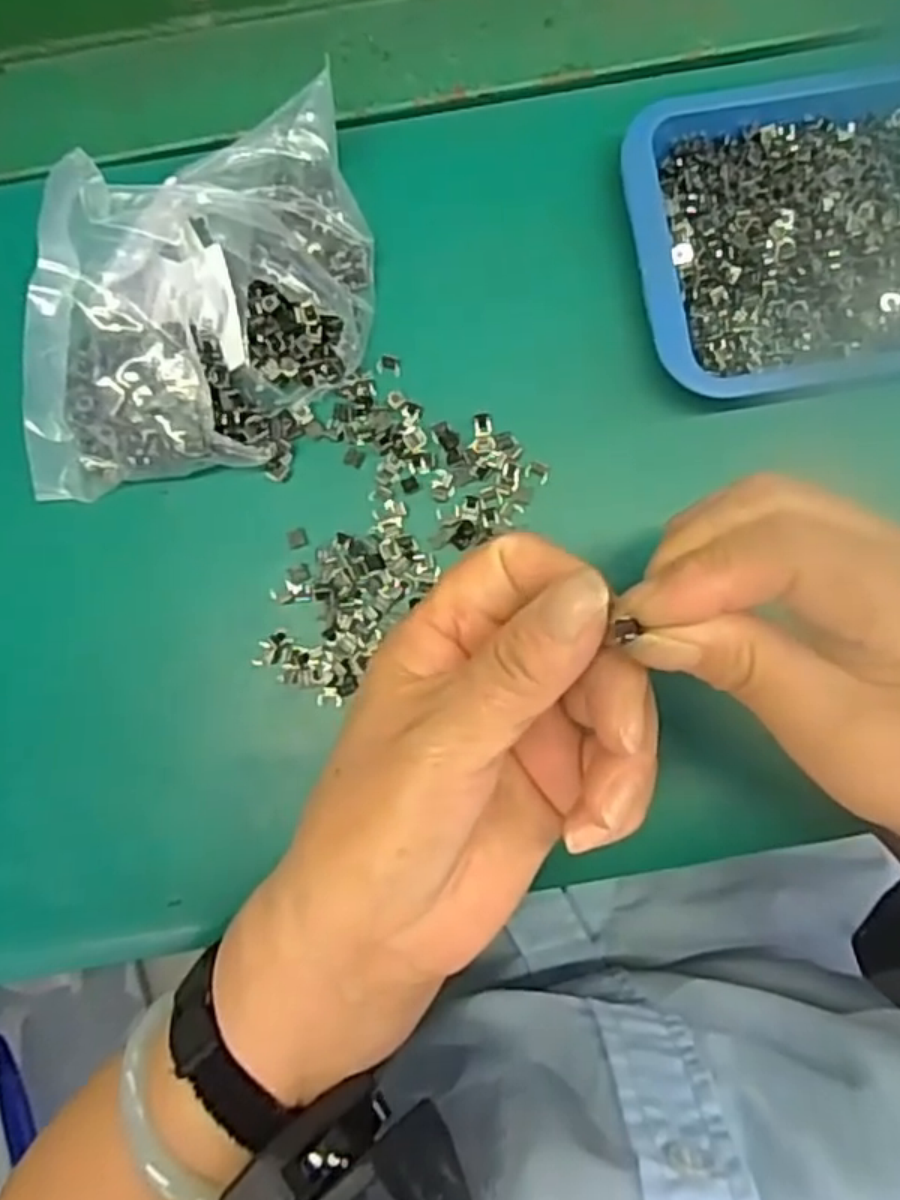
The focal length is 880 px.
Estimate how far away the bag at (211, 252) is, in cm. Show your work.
Endpoints: (325, 70), (40, 500)
Real size ≈ 18.3 cm
Size in the image = √((325 - 40)² + (500 - 70)²) = 516 px
Depth = focal length × real size / size in the image = 880 × 18.3 / 516 = 31.2 cm
